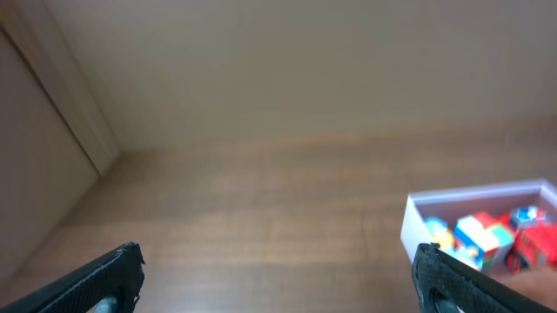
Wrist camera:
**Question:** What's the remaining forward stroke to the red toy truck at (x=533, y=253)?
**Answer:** Roughly 19 cm.

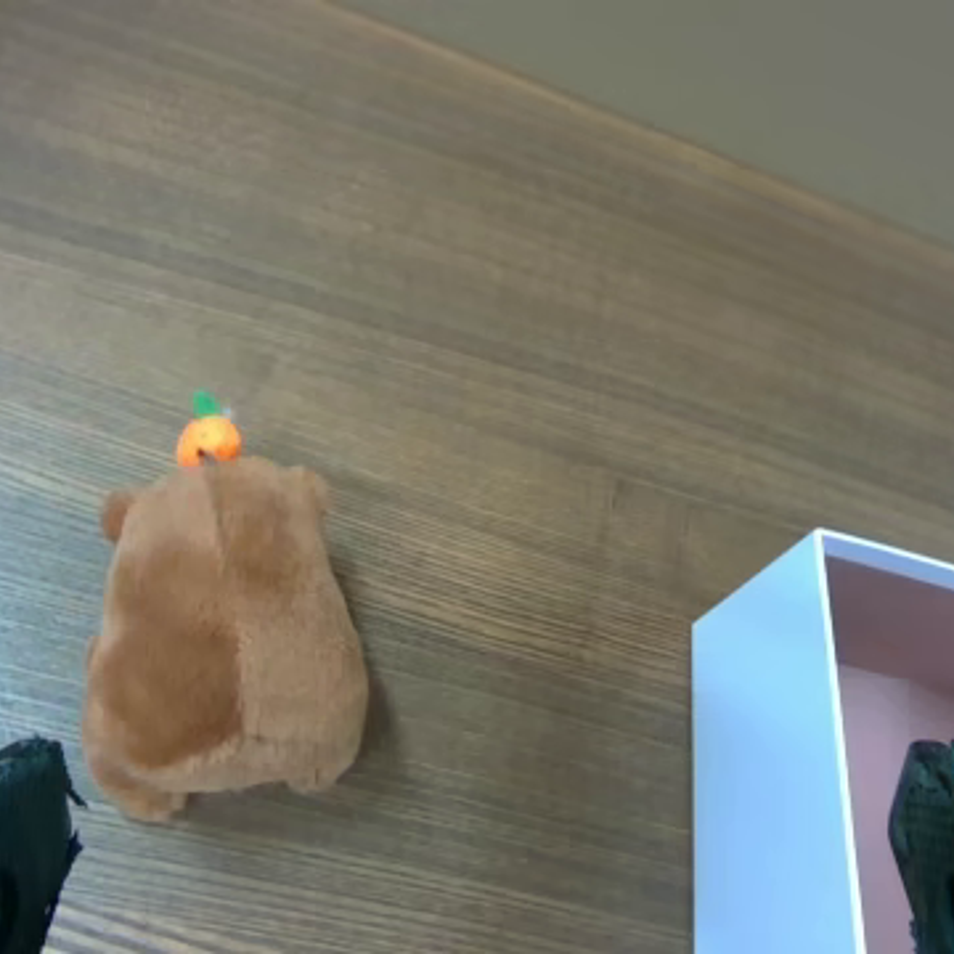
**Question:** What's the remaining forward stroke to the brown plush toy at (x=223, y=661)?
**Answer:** Roughly 11 cm.

